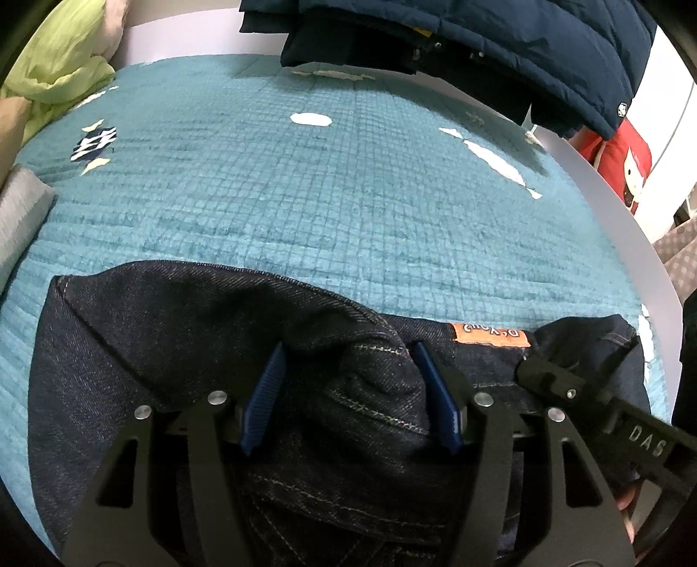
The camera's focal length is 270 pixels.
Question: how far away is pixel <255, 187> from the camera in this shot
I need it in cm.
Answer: around 17.5 cm

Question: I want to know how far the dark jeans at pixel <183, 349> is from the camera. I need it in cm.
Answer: around 10.0 cm

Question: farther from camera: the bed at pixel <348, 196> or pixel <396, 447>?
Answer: the bed at pixel <348, 196>

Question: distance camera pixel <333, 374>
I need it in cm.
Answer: around 9.9 cm

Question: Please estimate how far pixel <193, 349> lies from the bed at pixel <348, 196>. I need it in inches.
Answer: around 5.6 in

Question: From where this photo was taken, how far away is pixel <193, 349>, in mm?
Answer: around 101 mm

